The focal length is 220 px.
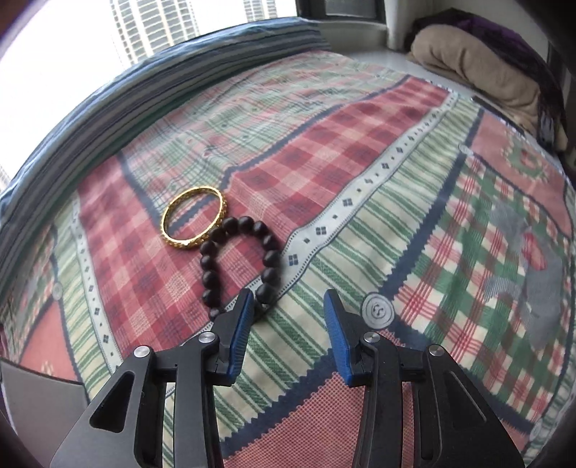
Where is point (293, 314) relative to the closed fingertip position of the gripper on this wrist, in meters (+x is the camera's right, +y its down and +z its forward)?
(0.005, 0.012, 0.001)

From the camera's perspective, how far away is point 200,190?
19.7cm

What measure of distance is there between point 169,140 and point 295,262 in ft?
0.85

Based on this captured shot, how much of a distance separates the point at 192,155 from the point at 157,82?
222 mm

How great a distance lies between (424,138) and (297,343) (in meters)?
0.26

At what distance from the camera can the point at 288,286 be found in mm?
141

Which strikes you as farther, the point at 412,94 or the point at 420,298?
the point at 412,94

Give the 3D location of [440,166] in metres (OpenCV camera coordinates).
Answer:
(0.163, -0.075, 0.184)

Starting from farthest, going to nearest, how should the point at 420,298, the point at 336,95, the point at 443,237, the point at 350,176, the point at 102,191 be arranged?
the point at 336,95 → the point at 102,191 → the point at 350,176 → the point at 443,237 → the point at 420,298

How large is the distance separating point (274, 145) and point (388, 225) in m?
0.14

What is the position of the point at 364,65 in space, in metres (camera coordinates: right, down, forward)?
(0.178, -0.393, 0.368)

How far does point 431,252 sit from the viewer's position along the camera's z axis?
139mm

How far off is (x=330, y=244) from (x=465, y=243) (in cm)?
11.6

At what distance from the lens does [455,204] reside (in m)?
0.16

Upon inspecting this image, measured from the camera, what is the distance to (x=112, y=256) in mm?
175

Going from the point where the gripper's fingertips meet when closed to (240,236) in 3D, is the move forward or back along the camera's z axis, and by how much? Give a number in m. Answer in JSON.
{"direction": "forward", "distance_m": 0.036}

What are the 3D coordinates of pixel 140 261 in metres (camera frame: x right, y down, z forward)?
(-0.131, 0.021, 0.169)

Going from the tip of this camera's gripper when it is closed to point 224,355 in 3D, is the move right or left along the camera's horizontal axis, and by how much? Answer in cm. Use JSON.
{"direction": "left", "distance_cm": 2.1}

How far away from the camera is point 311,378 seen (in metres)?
0.11

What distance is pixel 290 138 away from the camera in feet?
0.74

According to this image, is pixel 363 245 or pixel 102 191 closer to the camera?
pixel 363 245

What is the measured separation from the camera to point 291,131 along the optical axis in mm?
233

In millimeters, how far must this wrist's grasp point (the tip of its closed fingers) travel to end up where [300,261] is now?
27

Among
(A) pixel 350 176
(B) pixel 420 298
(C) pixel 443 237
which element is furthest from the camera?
(A) pixel 350 176

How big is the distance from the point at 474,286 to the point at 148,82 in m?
0.52

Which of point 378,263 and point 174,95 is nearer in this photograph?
point 378,263

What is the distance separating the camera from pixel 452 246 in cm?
13.9
